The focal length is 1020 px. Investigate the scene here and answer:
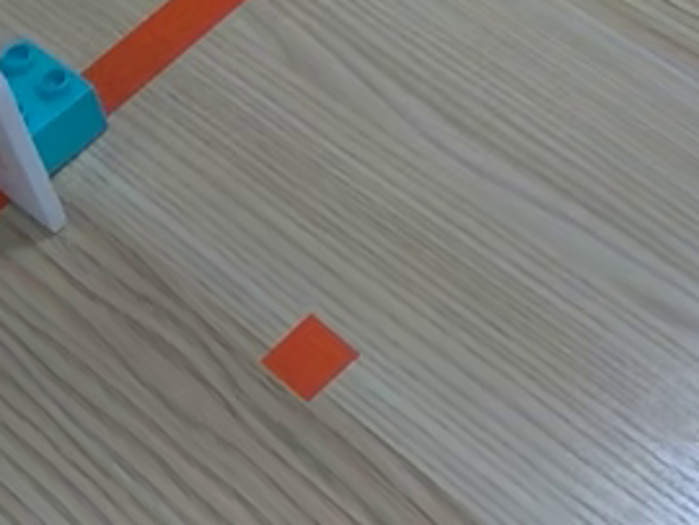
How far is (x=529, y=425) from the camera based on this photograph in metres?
0.27

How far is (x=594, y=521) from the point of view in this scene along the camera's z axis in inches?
10.08

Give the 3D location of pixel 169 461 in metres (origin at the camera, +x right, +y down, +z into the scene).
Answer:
(-0.048, 0.054, 0.274)

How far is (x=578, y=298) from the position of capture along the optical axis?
0.29 metres

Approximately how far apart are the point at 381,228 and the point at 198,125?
0.229 ft

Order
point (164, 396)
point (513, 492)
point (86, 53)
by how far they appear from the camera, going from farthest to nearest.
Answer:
point (86, 53)
point (164, 396)
point (513, 492)

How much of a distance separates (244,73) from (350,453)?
133 mm

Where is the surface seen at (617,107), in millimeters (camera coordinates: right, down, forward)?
(84, -49, 316)

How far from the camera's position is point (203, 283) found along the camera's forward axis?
0.979 ft

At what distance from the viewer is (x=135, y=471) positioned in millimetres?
273

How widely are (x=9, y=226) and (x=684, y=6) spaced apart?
0.23 m

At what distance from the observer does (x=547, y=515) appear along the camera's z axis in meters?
0.26

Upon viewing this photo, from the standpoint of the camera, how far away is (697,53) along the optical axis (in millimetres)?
323

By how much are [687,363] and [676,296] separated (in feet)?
0.07

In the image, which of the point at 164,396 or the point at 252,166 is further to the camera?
the point at 252,166

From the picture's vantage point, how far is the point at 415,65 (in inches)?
12.96

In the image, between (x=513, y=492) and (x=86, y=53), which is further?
(x=86, y=53)

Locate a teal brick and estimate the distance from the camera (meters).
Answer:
(53, 102), 0.307 meters
